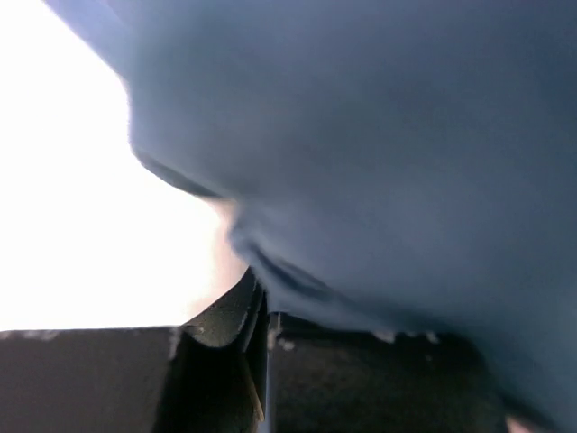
(1) Identify whichever of the spot at pixel (370, 400) and the spot at pixel (32, 214) lies farther from the camera.
Solution: My answer is the spot at pixel (32, 214).
(2) Would you say the spot at pixel (47, 251) is behind the spot at pixel (32, 408), depth-wise, from the camera's view?
Solution: yep
(3) How far back from the lens is the spot at pixel (24, 239) in metres?
Solution: The camera is 0.171 meters from the spot at pixel (24, 239).
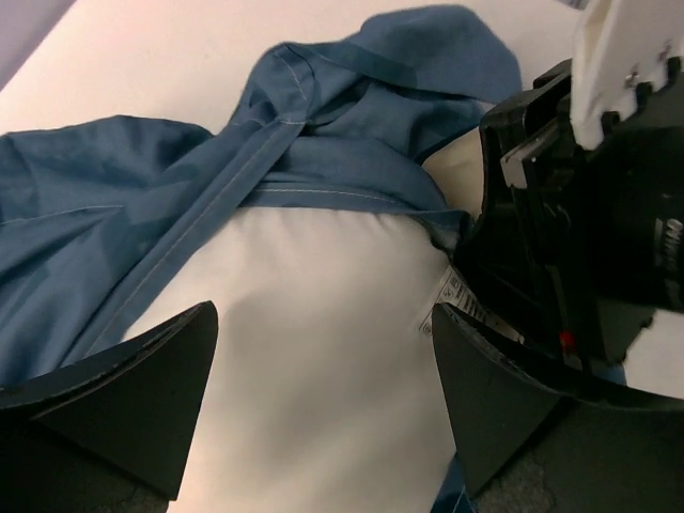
(4) Identify whichever of the spot at pixel (227, 478) and the spot at pixel (123, 390) lies farther from the camera.
Solution: My answer is the spot at pixel (227, 478).
(5) Would you say the spot at pixel (31, 48) is behind the spot at pixel (350, 219), depth-wise, from the camera's view?
Solution: yep
(6) How far back from the lens is the spot at pixel (357, 74) in metres?
Solution: The camera is 0.213 meters from the spot at pixel (357, 74).
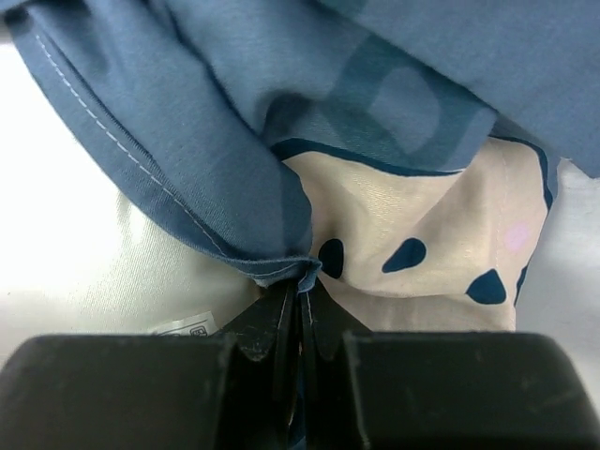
(7) Identify whichever of the spot at pixel (397, 147) and the spot at pixel (311, 202) lies farther from the camera.
Solution: My answer is the spot at pixel (311, 202).
(8) Would you say the spot at pixel (488, 186) is behind the spot at pixel (124, 79), depth-wise, from the camera's view?
Solution: yep
(9) How far back from the lens is the spot at pixel (187, 86) in metres?
Solution: The camera is 0.087 meters from the spot at pixel (187, 86).
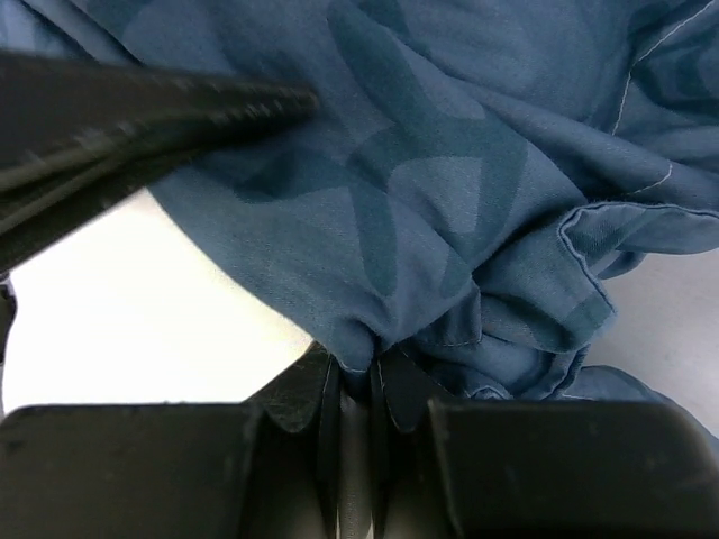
(10) Identify whichever of the spot at pixel (633, 249) and the spot at pixel (428, 262) lies farther from the camera.
Solution: My answer is the spot at pixel (633, 249).
(11) Would you say the spot at pixel (123, 482) is behind the spot at pixel (352, 304), depth-wise, from the camera's view?
Solution: nope
(12) How far back from the lens is the spot at pixel (529, 36) in metres?
Solution: The camera is 0.102 meters from the spot at pixel (529, 36).
